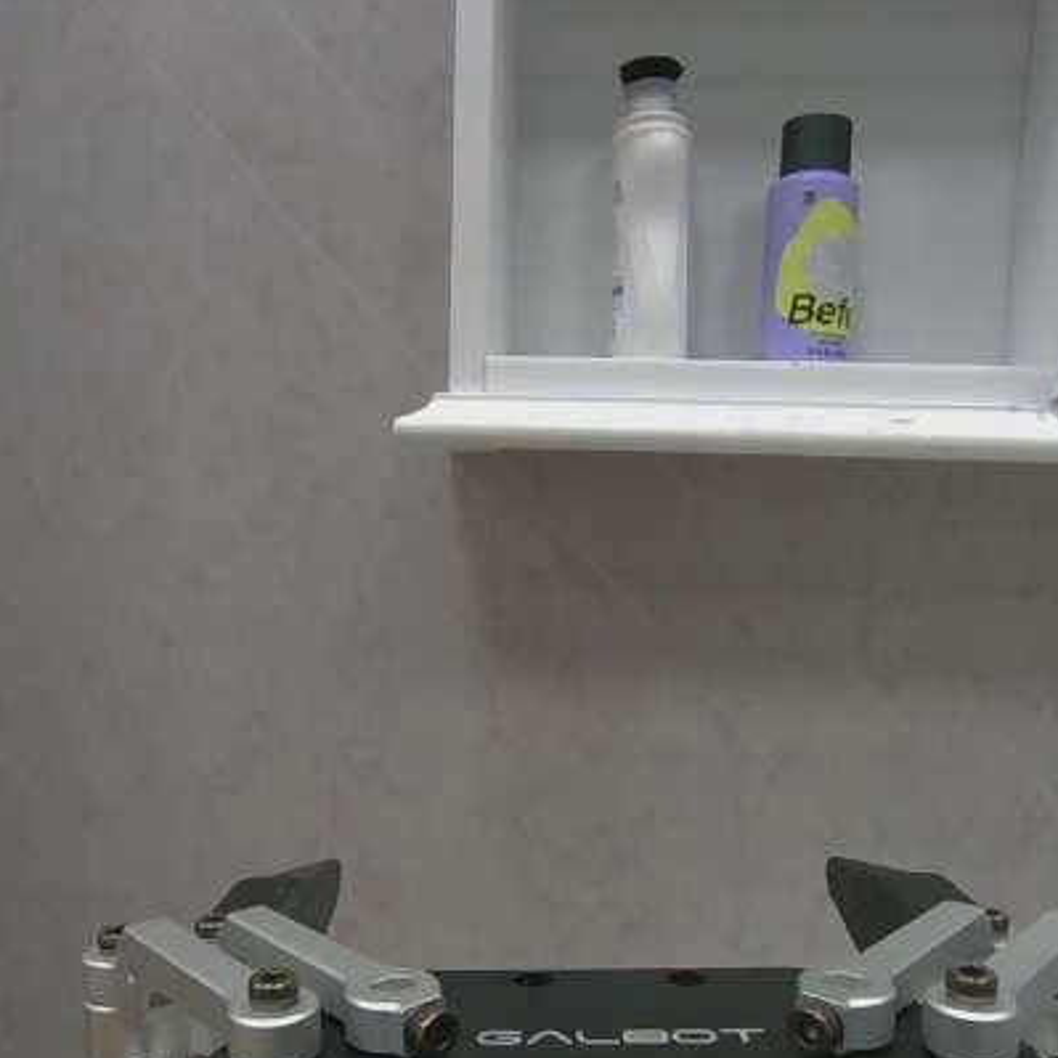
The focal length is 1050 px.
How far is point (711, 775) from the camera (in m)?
0.600
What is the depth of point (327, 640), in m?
0.621
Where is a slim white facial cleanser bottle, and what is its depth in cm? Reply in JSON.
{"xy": [653, 136], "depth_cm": 50.4}
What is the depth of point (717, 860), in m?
0.607
